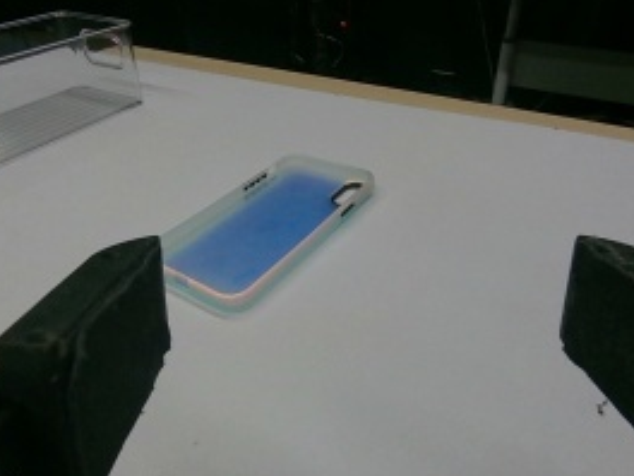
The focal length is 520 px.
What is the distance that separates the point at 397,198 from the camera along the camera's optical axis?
0.34 meters

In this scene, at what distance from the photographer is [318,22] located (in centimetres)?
190.6

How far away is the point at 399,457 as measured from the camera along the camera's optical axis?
0.19 m

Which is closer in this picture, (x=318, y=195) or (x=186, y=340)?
(x=186, y=340)

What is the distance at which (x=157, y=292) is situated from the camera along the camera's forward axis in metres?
0.09

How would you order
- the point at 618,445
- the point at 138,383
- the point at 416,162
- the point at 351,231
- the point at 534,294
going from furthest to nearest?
1. the point at 416,162
2. the point at 351,231
3. the point at 534,294
4. the point at 618,445
5. the point at 138,383

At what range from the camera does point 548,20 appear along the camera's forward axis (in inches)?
63.43

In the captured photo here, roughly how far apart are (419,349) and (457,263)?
2.75 inches

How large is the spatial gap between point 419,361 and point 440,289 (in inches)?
2.00

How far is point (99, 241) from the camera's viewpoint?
12.11 inches

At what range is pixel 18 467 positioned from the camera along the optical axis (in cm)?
6.4

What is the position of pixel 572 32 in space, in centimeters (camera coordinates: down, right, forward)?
(-63.2, 78.7, 158.3)

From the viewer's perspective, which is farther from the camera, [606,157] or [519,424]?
[606,157]

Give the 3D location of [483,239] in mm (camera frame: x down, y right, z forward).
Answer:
(1, 97, 303)

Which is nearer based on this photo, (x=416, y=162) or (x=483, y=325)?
(x=483, y=325)

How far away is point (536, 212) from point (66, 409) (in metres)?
0.31

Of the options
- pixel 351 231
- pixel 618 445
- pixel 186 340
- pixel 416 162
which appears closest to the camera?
pixel 618 445

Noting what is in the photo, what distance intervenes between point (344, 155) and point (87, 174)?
18.8 cm

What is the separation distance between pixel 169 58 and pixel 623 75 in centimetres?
142.6

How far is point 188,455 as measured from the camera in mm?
195

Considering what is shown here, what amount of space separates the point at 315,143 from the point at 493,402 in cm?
25.7

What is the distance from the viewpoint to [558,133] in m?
0.42

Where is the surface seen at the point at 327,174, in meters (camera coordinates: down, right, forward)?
(-0.045, 0.008, 0.367)
